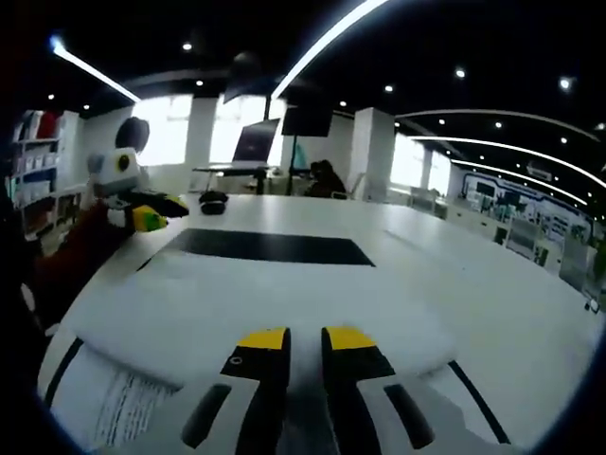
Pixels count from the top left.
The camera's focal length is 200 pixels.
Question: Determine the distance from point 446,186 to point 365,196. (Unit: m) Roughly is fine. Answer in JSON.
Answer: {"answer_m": 3.5}

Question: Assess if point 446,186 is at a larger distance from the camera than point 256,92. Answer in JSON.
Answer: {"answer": true}

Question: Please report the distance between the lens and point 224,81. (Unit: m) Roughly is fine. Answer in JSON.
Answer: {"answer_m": 2.9}

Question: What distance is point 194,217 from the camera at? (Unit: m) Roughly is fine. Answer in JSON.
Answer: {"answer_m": 0.4}

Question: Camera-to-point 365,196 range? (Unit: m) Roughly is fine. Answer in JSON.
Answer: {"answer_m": 4.2}

